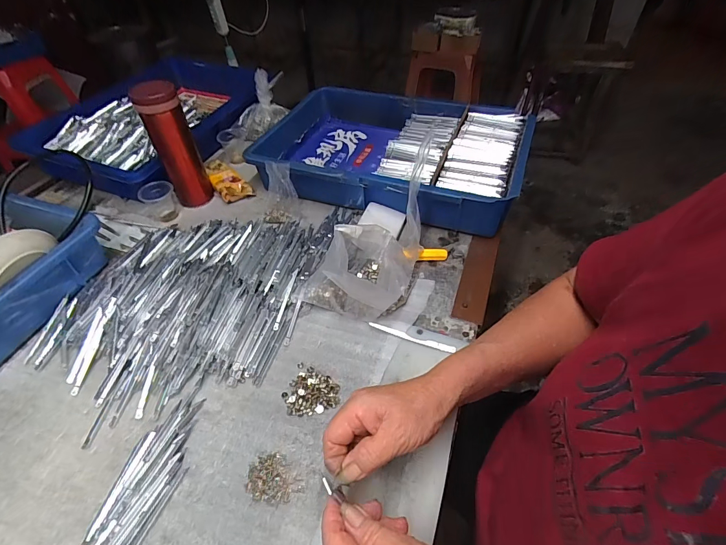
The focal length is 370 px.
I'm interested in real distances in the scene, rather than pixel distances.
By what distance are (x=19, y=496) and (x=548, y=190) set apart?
1641 mm

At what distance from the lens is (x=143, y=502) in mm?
325

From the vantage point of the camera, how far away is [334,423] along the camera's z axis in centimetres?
28.3

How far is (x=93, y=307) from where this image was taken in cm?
45.6

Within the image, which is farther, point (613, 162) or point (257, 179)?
point (613, 162)

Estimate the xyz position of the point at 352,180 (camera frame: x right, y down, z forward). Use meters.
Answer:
(-0.015, -0.134, 0.534)

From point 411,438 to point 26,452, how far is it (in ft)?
1.245

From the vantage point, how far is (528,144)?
55.4cm

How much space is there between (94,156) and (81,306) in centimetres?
28.5

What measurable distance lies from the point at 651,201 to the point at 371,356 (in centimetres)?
150.0

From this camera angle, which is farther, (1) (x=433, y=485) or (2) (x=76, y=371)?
(2) (x=76, y=371)

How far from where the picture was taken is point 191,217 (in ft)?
1.951

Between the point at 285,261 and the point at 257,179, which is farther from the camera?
the point at 257,179

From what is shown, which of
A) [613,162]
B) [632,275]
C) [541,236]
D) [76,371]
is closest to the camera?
[632,275]

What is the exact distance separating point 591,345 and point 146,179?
0.613 m

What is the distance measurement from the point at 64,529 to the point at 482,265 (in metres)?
0.515

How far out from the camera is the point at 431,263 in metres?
0.511

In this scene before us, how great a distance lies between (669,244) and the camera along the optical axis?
0.227 meters

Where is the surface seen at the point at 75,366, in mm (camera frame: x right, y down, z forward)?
(-326, 107, 416)

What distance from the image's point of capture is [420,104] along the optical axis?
0.669 m

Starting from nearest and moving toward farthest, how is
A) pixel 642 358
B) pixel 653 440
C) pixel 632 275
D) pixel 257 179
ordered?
pixel 653 440
pixel 642 358
pixel 632 275
pixel 257 179

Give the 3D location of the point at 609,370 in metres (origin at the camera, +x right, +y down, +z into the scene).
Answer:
(0.154, 0.061, 0.230)

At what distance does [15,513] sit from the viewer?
325 millimetres
